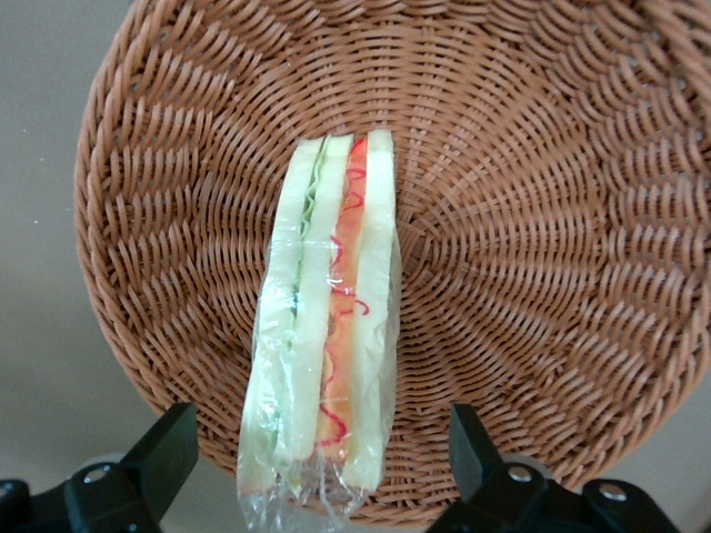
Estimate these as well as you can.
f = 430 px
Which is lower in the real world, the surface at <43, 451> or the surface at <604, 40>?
surface at <43, 451>
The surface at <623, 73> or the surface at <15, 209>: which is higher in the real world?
surface at <623, 73>
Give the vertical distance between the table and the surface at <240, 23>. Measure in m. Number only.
0.028
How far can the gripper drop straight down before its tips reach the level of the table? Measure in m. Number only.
0.095
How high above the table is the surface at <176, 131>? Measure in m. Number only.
0.025
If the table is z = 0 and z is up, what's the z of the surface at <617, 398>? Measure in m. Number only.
0.044
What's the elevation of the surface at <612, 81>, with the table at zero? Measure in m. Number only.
0.030
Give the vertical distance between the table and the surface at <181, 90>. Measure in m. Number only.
0.029
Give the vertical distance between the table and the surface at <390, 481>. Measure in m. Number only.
0.034
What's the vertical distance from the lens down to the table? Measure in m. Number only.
0.236
